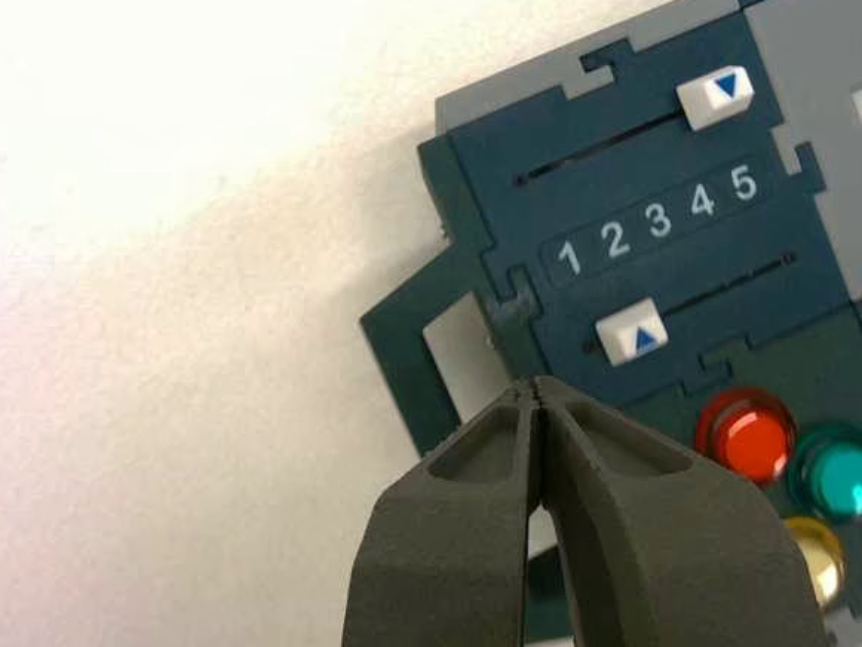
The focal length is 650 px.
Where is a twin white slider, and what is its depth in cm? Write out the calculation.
Pixel: (715, 95)
Endpoints: (708, 75), (726, 119)
Span in pixels = sqrt((726 - 708)^2 + (119 - 75)^2) = 48 px
Physical span: about 1.4 cm
Distance = focal length * physical span / span in pixels = 650 * 1.4 / 48 = 19.0 cm
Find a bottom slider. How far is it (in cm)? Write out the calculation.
Pixel: (631, 336)
Endpoints: (602, 346), (661, 319)
Span in pixels = sqrt((661 - 602)^2 + (346 - 319)^2) = 65 px
Physical span: about 1.9 cm
Distance = focal length * physical span / span in pixels = 650 * 1.9 / 65 = 19.0 cm
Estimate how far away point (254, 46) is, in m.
0.272
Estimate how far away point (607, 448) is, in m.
0.100
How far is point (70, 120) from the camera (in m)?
0.269
